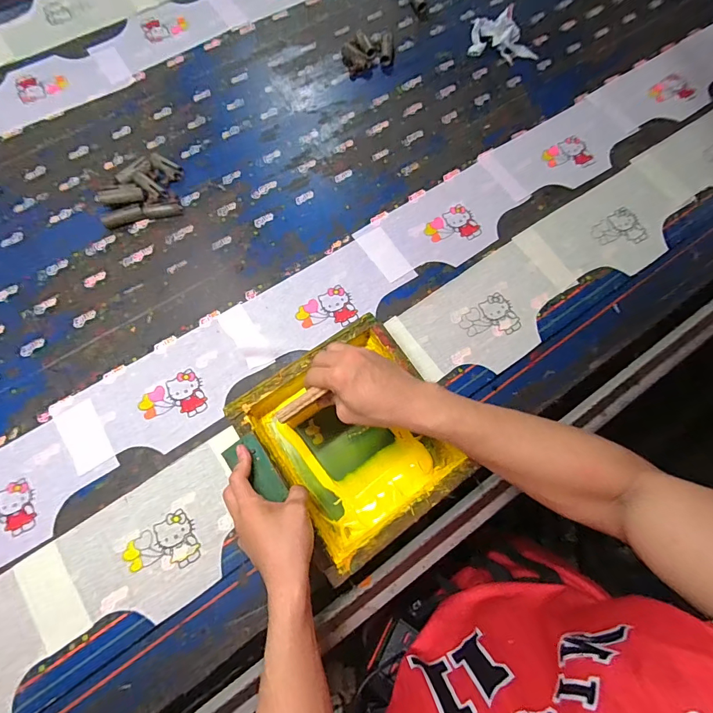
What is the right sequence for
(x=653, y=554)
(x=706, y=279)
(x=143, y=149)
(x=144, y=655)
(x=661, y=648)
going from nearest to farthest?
1. (x=661, y=648)
2. (x=653, y=554)
3. (x=144, y=655)
4. (x=706, y=279)
5. (x=143, y=149)

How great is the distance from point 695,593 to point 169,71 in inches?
39.22

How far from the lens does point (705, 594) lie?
26.6 centimetres

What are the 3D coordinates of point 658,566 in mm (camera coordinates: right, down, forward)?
(230, 160, 300)

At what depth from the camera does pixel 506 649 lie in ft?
1.202

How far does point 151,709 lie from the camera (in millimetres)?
447

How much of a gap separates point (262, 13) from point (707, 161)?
2.774 ft

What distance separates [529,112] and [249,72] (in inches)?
20.03

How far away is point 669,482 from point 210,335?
54.0cm

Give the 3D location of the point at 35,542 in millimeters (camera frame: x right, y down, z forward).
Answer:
(-388, 225, 475)

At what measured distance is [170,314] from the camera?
57.3cm

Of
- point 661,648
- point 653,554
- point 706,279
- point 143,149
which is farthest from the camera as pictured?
point 143,149

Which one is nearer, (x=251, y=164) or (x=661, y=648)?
(x=661, y=648)

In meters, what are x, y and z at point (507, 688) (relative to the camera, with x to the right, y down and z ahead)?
(0.122, 0.267, 0.316)

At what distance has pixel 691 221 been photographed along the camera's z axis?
61.2 centimetres

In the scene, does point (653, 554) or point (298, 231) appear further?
point (298, 231)

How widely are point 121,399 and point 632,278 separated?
2.483ft

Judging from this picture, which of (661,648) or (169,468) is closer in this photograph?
(661,648)

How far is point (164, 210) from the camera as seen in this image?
2.008 feet

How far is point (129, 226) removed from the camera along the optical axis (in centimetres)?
60.8

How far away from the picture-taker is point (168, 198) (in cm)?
61.6

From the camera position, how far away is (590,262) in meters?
0.601

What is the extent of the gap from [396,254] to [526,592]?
47.4cm
